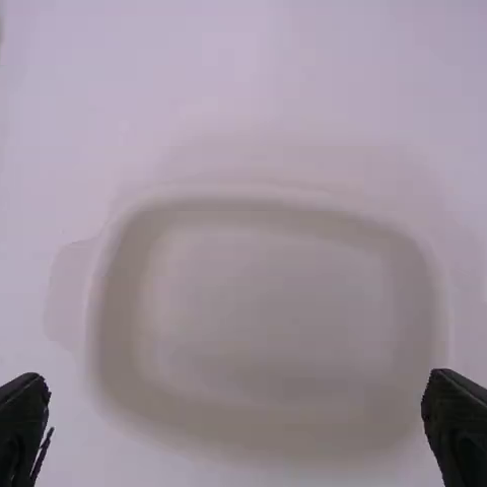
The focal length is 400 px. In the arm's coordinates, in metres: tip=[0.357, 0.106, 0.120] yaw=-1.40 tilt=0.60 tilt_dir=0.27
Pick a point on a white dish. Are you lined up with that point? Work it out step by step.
White dish: pixel (265, 305)
Spot straight below the gripper: (256, 340)
Offset right in the picture ≈ 0.006 m
Offset up in the picture ≈ 0.021 m
Picture right, in the arm's axes = (cos(yaw), sin(yaw)) = (cos(-1.40), sin(-1.40)) = (0.170, -0.985)
Picture up, in the arm's axes = (-sin(yaw), cos(yaw)) = (0.985, 0.170)
Move = offset right * picture right + offset up * picture up = 0.006 * (0.170, -0.985) + 0.021 * (0.985, 0.170) = (0.022, -0.002) m
Goal = tip + move = (0.357, 0.106) + (0.022, -0.002) = (0.379, 0.104) m
Length of the move = sqrt(0.022^2 + (-0.002)^2) = 0.022 m
Lined up (within 0.02 m)? 0.022 >= 0.02, so no
